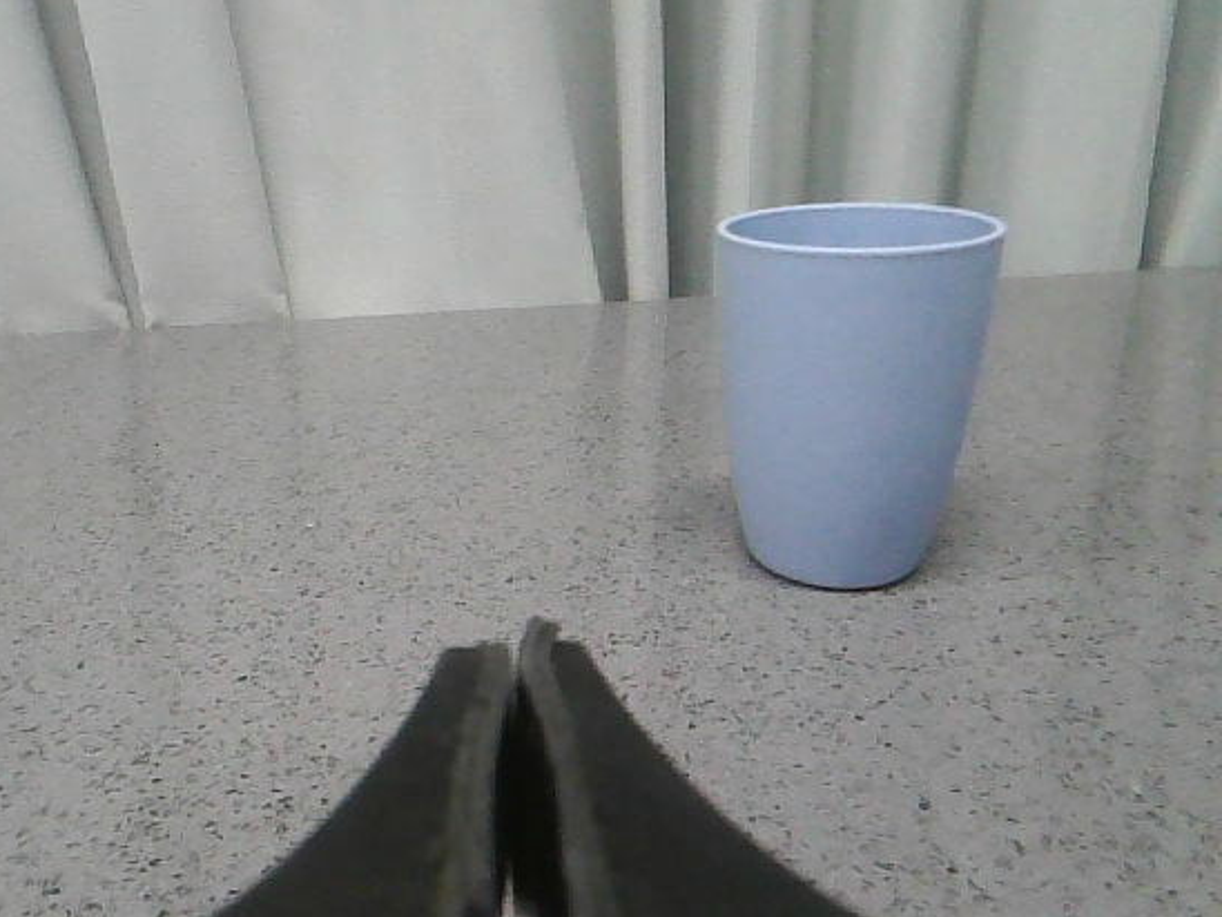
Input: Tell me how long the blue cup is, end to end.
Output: 12.1 centimeters, roughly.
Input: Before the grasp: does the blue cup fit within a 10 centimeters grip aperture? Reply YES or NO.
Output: YES
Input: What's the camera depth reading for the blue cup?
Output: That's 29.5 centimeters.
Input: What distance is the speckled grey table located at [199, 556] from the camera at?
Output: It's about 37.2 centimeters away.
